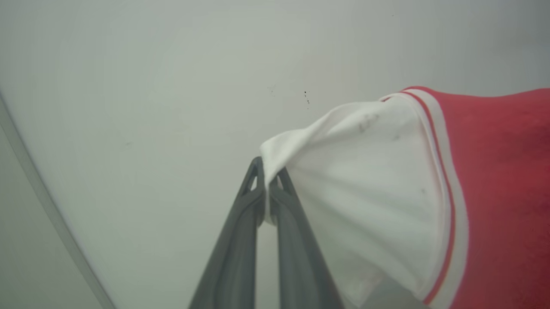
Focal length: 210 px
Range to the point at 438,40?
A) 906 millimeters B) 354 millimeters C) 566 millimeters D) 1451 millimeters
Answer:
C) 566 millimeters
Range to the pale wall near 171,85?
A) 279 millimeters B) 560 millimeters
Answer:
B) 560 millimeters
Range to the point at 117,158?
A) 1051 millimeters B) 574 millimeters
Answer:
B) 574 millimeters
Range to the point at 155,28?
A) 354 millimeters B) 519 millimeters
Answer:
B) 519 millimeters
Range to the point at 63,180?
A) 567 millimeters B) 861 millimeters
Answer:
A) 567 millimeters
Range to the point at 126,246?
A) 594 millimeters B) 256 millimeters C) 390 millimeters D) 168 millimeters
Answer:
A) 594 millimeters
